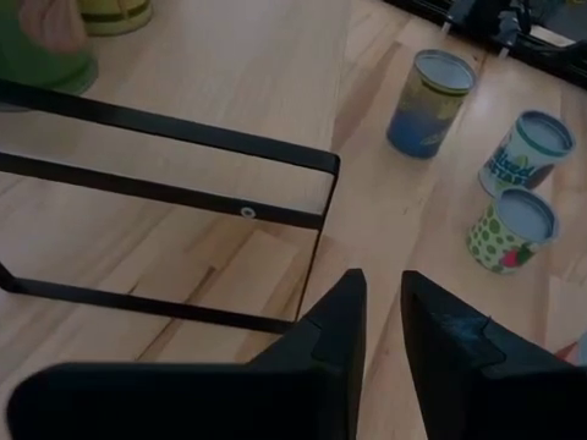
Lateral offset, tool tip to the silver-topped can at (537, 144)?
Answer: right 17.0 cm
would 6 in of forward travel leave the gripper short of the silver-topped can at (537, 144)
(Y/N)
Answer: Y
